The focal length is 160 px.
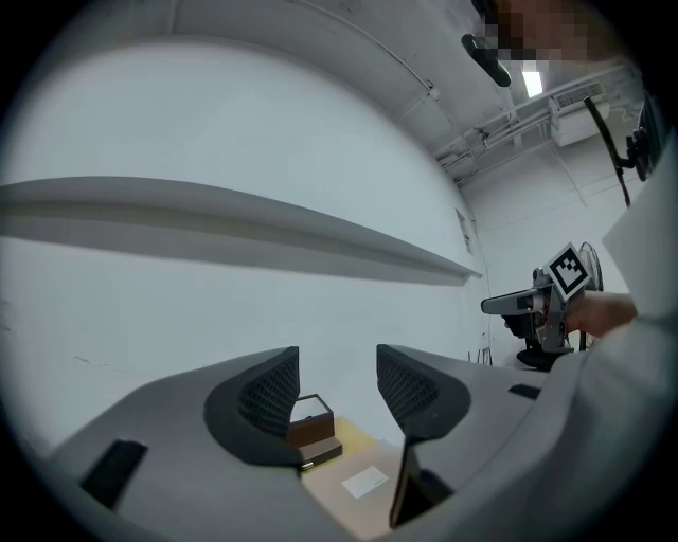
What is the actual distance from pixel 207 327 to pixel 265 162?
1.638 feet

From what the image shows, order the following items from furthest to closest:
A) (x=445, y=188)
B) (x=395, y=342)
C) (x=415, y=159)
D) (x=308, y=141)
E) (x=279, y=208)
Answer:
(x=445, y=188) → (x=415, y=159) → (x=395, y=342) → (x=308, y=141) → (x=279, y=208)

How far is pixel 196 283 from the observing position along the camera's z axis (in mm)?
365

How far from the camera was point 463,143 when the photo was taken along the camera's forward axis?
1.36 meters

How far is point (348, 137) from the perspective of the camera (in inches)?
25.30

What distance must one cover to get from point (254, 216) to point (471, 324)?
2.23m

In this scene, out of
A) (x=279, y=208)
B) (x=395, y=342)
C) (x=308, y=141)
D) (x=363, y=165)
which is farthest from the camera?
(x=395, y=342)

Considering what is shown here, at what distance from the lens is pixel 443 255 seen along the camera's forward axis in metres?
0.93

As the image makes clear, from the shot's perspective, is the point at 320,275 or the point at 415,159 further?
the point at 415,159

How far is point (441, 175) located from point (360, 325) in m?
1.96

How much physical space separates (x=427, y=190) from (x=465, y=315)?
1334 millimetres

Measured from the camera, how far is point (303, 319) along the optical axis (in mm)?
523

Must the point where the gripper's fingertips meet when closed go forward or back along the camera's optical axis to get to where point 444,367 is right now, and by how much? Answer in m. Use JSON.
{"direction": "back", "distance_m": 0.053}

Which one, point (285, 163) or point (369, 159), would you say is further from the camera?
point (369, 159)

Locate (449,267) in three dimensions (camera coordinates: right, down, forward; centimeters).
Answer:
(91.4, -2.1, 117.9)

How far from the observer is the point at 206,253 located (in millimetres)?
392

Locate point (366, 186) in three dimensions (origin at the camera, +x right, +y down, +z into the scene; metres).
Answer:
(0.108, -0.344, 0.612)

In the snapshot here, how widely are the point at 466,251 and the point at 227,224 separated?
6.169ft

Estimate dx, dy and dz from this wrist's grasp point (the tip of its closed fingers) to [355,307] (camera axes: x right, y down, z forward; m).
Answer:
(0.057, 0.103, 0.540)

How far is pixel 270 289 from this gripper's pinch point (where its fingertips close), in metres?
0.44

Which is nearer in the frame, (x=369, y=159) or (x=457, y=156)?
(x=369, y=159)

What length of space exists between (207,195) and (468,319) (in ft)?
7.35

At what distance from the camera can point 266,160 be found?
387 mm

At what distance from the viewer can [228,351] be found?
0.38 m

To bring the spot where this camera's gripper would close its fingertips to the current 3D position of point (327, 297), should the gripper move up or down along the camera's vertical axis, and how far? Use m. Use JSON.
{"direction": "down", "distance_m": 0.052}

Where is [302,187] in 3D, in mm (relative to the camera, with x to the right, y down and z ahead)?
(-111, -244, 437)

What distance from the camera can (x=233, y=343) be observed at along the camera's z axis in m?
0.39
